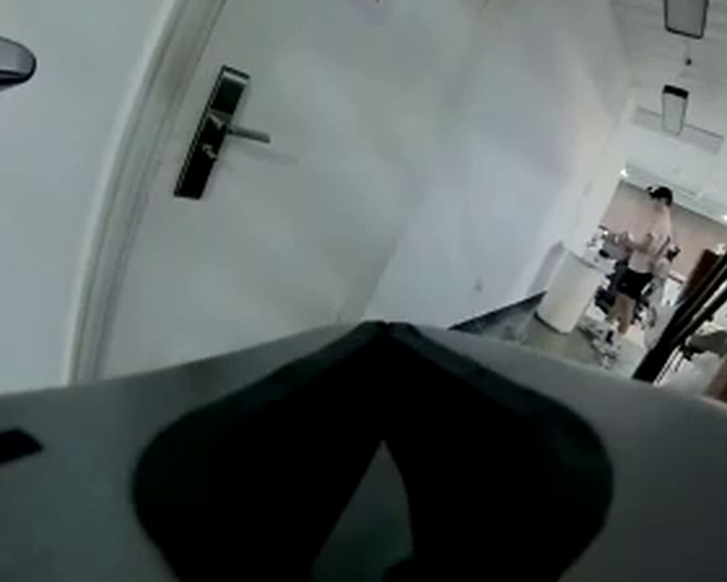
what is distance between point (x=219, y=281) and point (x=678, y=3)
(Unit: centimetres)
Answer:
216.5 centimetres
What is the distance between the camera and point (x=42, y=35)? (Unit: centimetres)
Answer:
49.9 centimetres
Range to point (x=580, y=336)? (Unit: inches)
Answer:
150.6 inches
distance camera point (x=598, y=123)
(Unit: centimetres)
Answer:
278.7 centimetres
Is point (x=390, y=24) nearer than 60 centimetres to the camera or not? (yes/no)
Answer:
No
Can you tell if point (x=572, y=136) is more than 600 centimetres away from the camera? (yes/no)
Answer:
No
